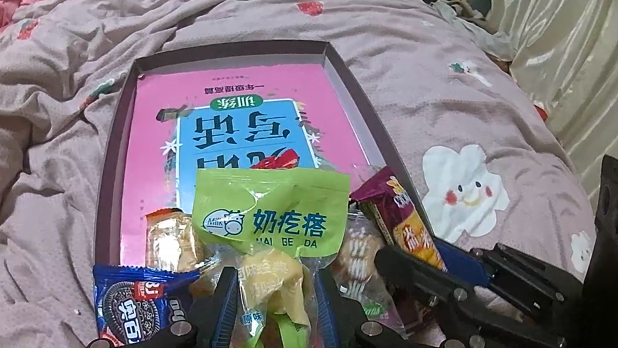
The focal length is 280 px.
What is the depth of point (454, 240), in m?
0.21
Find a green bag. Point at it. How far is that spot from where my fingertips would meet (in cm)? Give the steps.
Where the fingertips would meet: at (279, 277), depth ~ 13.1 cm
Green bag: at (272, 221), depth ~ 12.7 cm
Forward = object depth - fingertip depth = 12.7 - 13.1 = -0.4 cm
Right of the fingertips ~ -0.3 cm
Down from the fingertips ~ -2.7 cm
Distance = sqrt(forward**2 + right**2 + down**2) = sqrt((-0.4)**2 + (-0.3)**2 + (-2.7)**2) = 2.7 cm
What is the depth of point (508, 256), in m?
0.12
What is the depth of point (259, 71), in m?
0.28
